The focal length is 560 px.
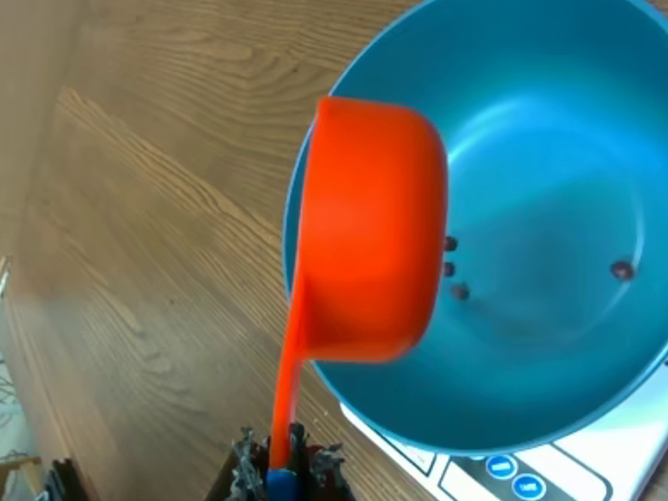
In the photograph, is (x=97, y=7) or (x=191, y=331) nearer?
(x=191, y=331)

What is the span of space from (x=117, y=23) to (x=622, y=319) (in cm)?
70.2

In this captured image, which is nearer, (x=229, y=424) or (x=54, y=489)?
(x=229, y=424)

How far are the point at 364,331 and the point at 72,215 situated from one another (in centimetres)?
69.5

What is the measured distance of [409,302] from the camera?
0.376 feet

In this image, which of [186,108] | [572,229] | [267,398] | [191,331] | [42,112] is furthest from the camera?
[42,112]

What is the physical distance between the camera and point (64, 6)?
0.790 meters

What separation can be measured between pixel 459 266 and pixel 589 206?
61mm

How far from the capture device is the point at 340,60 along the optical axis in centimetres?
40.0

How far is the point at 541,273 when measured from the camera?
23.8 cm

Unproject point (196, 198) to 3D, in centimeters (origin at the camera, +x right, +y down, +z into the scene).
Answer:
(-12.6, -4.8, 50.4)

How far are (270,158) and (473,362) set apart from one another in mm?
252

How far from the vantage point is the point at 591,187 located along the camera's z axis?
229 millimetres

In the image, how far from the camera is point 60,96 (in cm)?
81.5

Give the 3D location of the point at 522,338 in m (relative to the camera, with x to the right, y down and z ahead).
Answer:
(0.080, 0.038, 0.240)

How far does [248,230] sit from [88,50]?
0.495 metres

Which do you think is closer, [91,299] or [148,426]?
[148,426]

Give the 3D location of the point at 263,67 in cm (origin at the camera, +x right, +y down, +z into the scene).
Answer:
(-5.9, -15.2, 46.4)

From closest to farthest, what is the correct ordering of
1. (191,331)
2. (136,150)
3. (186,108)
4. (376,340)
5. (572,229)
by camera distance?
(376,340) → (572,229) → (191,331) → (186,108) → (136,150)

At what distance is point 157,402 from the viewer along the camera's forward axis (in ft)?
1.639

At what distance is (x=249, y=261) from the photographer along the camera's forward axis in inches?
17.20

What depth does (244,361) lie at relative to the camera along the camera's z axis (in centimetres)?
42.1

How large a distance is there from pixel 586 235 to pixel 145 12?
1.963ft
